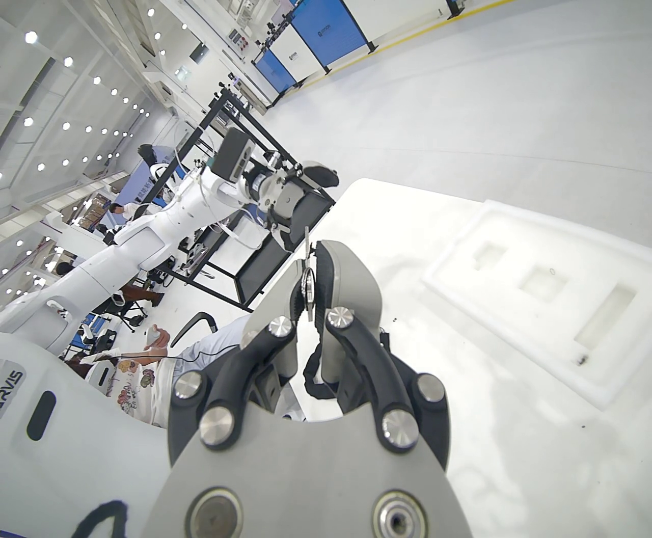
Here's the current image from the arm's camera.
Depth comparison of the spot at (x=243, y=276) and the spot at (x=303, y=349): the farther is the spot at (x=243, y=276).
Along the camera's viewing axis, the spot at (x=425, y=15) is 2.50 m out.
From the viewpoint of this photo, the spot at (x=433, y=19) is 2.48 m away.
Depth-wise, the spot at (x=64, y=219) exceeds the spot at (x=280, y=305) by 4.79 m.
